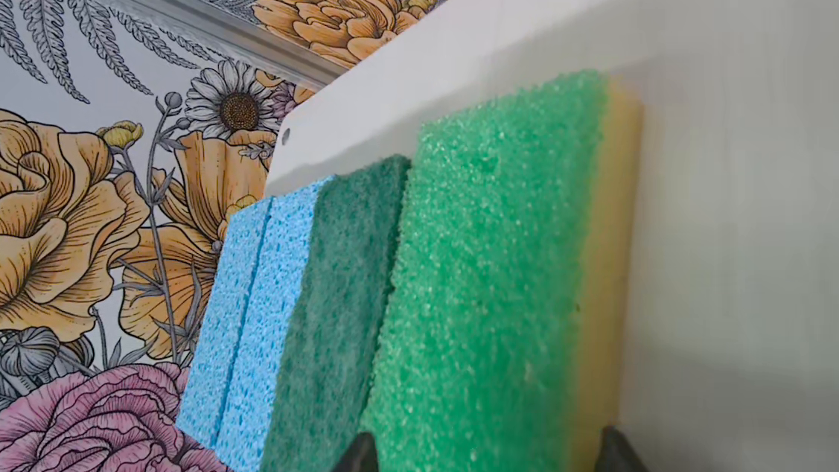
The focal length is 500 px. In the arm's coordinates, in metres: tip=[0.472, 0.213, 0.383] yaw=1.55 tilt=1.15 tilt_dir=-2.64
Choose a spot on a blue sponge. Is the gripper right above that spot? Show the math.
Blue sponge: at (204, 397)
Spot straight below the gripper: (515, 450)
Gap right in the image ≈ -0.236 m
Gap up in the image ≈ 0.016 m
Image right, in the arm's axes = (cos(yaw), sin(yaw)) = (cos(1.55), sin(1.55)) = (0.021, 1.000)
Image up, in the arm's axes = (-sin(yaw), cos(yaw)) = (-1.000, 0.021)
Move = gap right · image right + gap up · image up = -0.236 · (0.021, 1.000) + 0.016 · (-1.000, 0.021) = (-0.021, -0.236) m
Goal = tip + move = (0.472, 0.213) + (-0.021, -0.236) = (0.451, -0.023) m
Length of the move = √((-0.021)² + (-0.236)²) = 0.237 m
Lined up (within 0.02 m)? 0.237 ≥ 0.02, so no
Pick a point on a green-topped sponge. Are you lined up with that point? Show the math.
Green-topped sponge: at (492, 407)
Spot straight below the gripper: (515, 450)
Gap right in the image ≈ -0.006 m
Gap up in the image ≈ 0.008 m
Image right, in the arm's axes = (cos(yaw), sin(yaw)) = (cos(1.55), sin(1.55)) = (0.021, 1.000)
Image up, in the arm's axes = (-sin(yaw), cos(yaw)) = (-1.000, 0.021)
Move = gap right · image right + gap up · image up = -0.006 · (0.021, 1.000) + 0.008 · (-1.000, 0.021) = (-0.008, -0.006) m
Goal = tip + move = (0.472, 0.213) + (-0.008, -0.006) = (0.464, 0.207) m
Length of the move = √((-0.008)² + (-0.006)²) = 0.010 m
Lined up (within 0.02 m)? 0.010 < 0.02, so yes
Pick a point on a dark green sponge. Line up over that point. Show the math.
Dark green sponge: at (323, 382)
Spot straight below the gripper: (515, 450)
Gap right in the image ≈ -0.089 m
Gap up in the image ≈ 0.016 m
Image right, in the arm's axes = (cos(yaw), sin(yaw)) = (cos(1.55), sin(1.55)) = (0.021, 1.000)
Image up, in the arm's axes = (-sin(yaw), cos(yaw)) = (-1.000, 0.021)
Move = gap right · image right + gap up · image up = -0.089 · (0.021, 1.000) + 0.016 · (-1.000, 0.021) = (-0.018, -0.089) m
Goal = tip + move = (0.472, 0.213) + (-0.018, -0.089) = (0.454, 0.124) m
Length of the move = √((-0.018)² + (-0.089)²) = 0.091 m
Lined up to begin with (within 0.02 m)? 0.091 ≥ 0.02, so no
